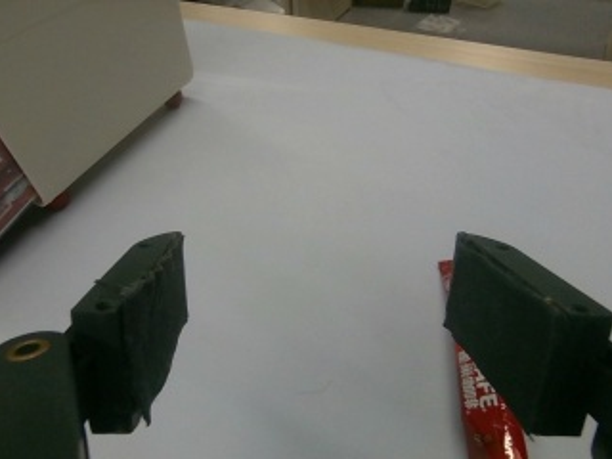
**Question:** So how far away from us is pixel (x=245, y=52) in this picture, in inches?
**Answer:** 15.0 inches.

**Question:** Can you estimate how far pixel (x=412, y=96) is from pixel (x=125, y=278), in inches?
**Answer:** 11.6 inches.

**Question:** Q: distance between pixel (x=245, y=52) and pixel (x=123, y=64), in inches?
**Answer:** 6.2 inches.

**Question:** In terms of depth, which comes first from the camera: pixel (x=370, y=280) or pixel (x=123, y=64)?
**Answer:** Pixel (x=370, y=280).

